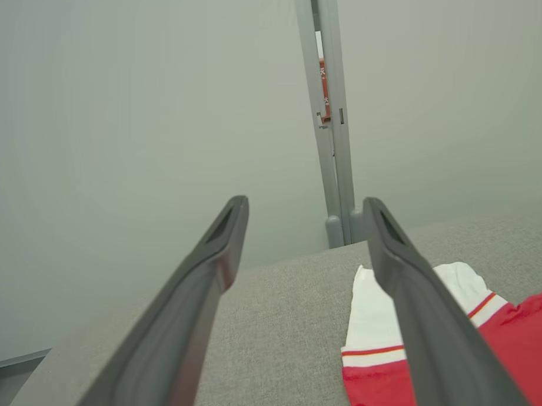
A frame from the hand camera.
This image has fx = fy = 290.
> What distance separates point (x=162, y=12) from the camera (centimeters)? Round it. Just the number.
50
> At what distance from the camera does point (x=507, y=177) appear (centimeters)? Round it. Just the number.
72
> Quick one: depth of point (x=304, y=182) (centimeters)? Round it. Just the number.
67
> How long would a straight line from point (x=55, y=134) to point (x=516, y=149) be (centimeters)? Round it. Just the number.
107
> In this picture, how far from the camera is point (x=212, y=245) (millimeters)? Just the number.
85
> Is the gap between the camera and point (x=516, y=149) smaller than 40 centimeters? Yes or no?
no
